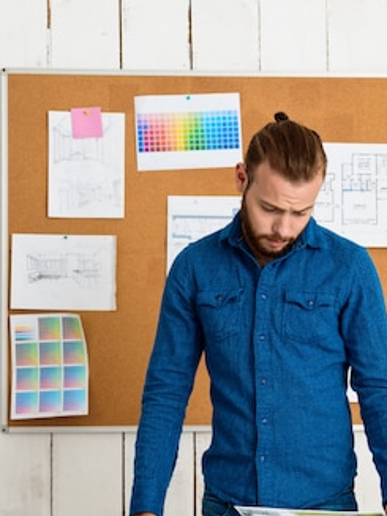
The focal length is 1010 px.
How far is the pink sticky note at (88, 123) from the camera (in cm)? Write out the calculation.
Endpoints: (71, 123), (102, 124)
True size ≈ 8.8 cm
Size in the image = √((102 - 71)² + (124 - 123)²) = 31 px
Distance = focal length × true size / size in the image = 1010 × 8.8 / 31 = 286.7 cm
